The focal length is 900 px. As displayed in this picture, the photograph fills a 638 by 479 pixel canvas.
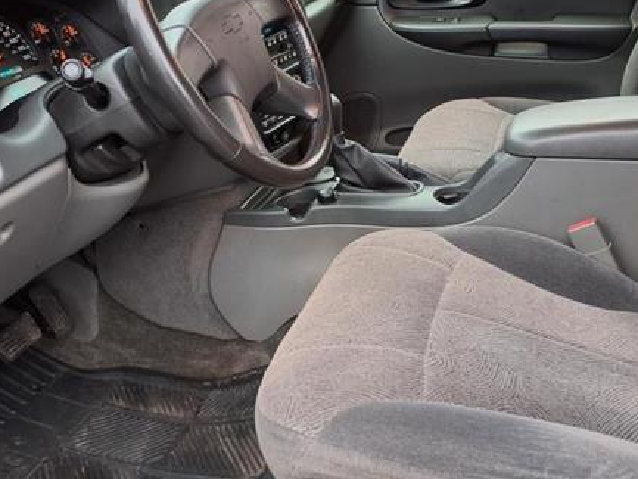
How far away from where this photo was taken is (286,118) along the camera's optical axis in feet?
5.66

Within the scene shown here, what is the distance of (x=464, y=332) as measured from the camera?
1.15 metres

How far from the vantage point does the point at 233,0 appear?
1315mm

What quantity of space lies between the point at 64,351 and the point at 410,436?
1068 millimetres

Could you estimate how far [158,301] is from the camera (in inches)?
72.5

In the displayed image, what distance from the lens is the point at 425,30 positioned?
8.45 ft

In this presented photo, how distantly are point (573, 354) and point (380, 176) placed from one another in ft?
2.12

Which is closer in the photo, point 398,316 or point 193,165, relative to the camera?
point 398,316

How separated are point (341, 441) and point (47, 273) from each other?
104cm

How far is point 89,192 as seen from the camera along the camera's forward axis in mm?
1440

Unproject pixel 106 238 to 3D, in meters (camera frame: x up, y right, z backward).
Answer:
(0.00, -0.43, -1.84)

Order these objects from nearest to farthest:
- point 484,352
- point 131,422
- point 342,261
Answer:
point 484,352 → point 342,261 → point 131,422

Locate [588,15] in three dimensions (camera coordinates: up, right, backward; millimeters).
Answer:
(632, 761, -2506)

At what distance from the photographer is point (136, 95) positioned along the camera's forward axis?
4.22 ft

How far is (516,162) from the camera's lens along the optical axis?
1.53 m

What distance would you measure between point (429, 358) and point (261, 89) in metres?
0.50

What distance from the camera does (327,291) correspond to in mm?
1242

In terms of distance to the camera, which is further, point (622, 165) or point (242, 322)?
point (242, 322)

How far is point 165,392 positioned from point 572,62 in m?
1.49

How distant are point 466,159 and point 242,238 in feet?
1.58

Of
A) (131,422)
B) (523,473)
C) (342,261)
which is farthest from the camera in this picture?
(131,422)

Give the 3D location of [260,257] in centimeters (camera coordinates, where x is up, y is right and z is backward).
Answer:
(-3, -11, -175)

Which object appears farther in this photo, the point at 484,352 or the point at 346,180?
the point at 346,180
